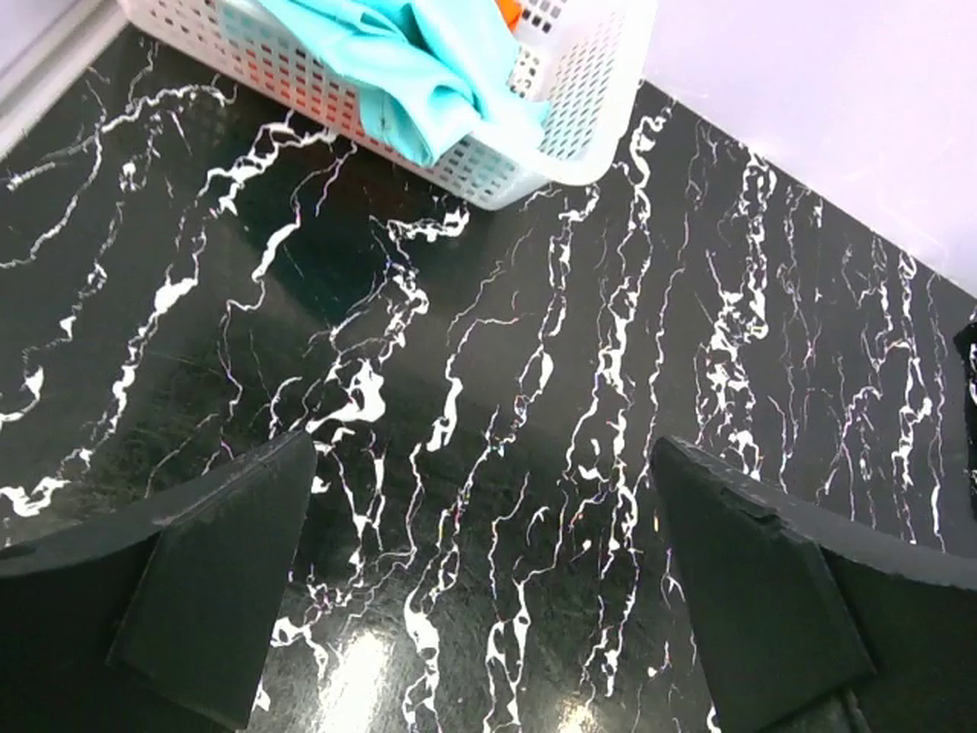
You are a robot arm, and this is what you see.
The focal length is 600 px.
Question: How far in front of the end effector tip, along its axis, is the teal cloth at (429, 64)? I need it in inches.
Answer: About 8.9 in along the axis.

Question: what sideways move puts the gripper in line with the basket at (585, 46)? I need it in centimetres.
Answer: Probably 7.5 cm right.

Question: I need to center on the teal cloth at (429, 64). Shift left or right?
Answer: I'm going with left.

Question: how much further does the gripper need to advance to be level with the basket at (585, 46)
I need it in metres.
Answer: 0.424 m.

